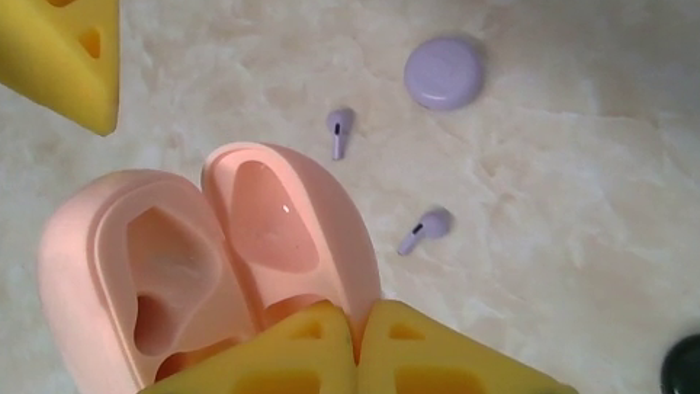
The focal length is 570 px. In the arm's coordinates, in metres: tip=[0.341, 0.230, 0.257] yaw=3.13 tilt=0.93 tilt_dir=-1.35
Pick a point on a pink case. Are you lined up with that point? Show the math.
Pink case: at (204, 265)
Spot straight below the gripper: (487, 372)
Offset right in the picture: about -0.019 m
Offset up in the picture: about 0.009 m
Picture right, in the arm's axes = (cos(yaw), sin(yaw)) = (cos(3.13), sin(3.13)) = (-1.000, 0.012)
Picture up, in the arm's axes = (-sin(yaw), cos(yaw)) = (-0.012, -1.000)
Move = offset right * picture right + offset up * picture up = -0.019 * (-1.000, 0.012) + 0.009 * (-0.012, -1.000) = (0.019, -0.009) m
New position = tip + move = (0.341, 0.230) + (0.019, -0.009) = (0.360, 0.221) m
Length of the move = sqrt(0.019^2 + (-0.009)^2) = 0.021 m
Lined up (within 0.02 m)? 0.021 >= 0.02, so no
